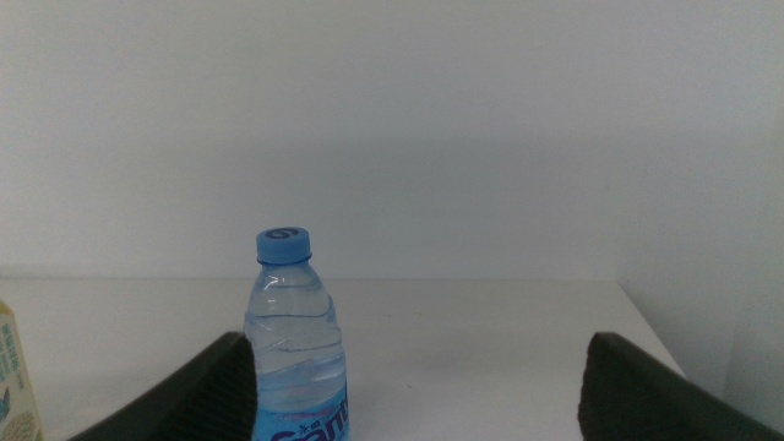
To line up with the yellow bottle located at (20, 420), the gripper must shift left.
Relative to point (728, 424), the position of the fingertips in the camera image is higher.
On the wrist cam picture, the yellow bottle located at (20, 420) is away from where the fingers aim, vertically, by 16.7 centimeters down.
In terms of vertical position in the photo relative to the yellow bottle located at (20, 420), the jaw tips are further up.
